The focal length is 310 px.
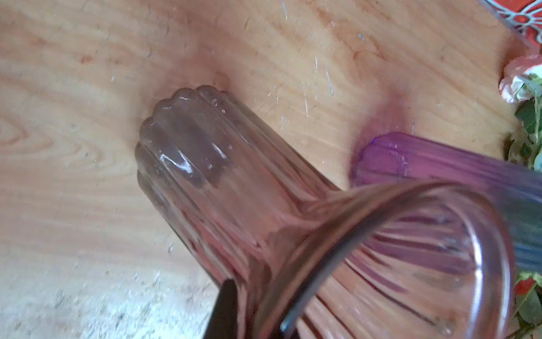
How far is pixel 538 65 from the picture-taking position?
0.42m

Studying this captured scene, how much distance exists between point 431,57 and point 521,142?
223 millimetres

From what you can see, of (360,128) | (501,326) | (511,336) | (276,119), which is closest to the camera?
(501,326)

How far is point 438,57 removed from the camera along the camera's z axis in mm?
403

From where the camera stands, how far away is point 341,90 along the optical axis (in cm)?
33.9

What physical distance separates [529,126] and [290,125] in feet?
1.30

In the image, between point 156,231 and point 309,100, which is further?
point 309,100

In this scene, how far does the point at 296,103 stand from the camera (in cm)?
31.5

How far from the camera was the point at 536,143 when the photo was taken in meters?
0.48

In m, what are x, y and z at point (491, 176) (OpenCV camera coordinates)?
(0.168, 0.002, 0.255)

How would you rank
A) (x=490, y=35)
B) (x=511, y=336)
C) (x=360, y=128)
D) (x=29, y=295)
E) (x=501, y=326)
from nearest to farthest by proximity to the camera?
1. (x=501, y=326)
2. (x=29, y=295)
3. (x=360, y=128)
4. (x=490, y=35)
5. (x=511, y=336)

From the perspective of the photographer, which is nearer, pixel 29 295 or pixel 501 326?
pixel 501 326

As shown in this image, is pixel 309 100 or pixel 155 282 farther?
pixel 309 100

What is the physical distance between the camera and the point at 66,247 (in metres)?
0.24

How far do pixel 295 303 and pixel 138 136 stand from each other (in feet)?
0.70

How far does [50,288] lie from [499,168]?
1.170 feet

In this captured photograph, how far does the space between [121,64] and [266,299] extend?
0.22 m

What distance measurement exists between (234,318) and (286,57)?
0.859 ft

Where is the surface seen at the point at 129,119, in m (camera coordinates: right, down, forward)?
(-0.117, -0.039, 0.245)

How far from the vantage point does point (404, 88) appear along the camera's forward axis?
38.2 centimetres

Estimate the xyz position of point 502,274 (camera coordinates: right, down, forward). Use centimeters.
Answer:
(8.9, 3.6, 13.5)

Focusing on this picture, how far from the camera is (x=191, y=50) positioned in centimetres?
25.7

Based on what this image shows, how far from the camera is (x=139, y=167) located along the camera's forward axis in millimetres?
251
